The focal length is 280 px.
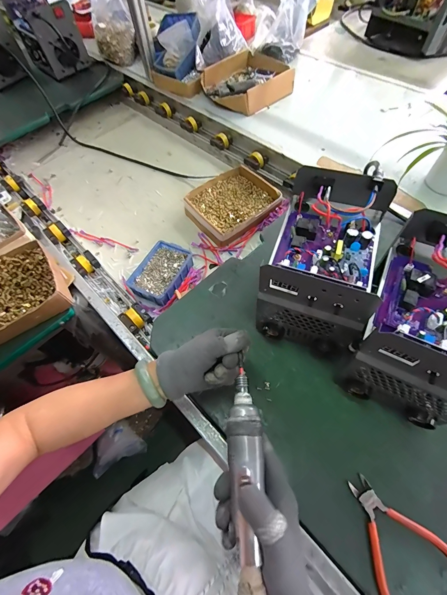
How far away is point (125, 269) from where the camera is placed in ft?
2.39

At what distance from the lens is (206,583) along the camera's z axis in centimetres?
37.9

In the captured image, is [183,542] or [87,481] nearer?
[183,542]

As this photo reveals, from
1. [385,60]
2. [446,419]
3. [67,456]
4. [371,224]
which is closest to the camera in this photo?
[446,419]

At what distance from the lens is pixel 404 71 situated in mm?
987

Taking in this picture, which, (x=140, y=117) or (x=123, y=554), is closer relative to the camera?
(x=123, y=554)

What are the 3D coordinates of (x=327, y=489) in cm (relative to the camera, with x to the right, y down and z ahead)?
(14.6, 27.0, 39.7)

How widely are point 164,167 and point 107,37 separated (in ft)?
2.02

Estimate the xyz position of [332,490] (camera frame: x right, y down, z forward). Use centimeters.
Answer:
(15.2, 27.0, 39.5)

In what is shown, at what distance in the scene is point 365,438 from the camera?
41.7 centimetres

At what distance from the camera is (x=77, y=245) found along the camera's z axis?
74.8 centimetres

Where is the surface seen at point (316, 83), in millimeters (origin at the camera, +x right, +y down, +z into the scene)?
(309, -715, 941)

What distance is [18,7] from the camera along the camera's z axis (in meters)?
0.98

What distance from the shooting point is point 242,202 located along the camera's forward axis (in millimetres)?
771

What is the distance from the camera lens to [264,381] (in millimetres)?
474

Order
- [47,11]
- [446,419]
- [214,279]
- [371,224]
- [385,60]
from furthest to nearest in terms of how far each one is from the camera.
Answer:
[385,60]
[47,11]
[214,279]
[371,224]
[446,419]

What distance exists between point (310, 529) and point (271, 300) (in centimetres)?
31.4

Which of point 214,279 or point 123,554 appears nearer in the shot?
point 123,554

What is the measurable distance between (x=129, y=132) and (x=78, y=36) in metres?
0.37

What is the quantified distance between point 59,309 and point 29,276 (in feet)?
0.35

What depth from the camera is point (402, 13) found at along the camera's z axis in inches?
38.90

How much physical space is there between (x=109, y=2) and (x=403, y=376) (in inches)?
71.32

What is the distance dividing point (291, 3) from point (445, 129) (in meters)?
0.79
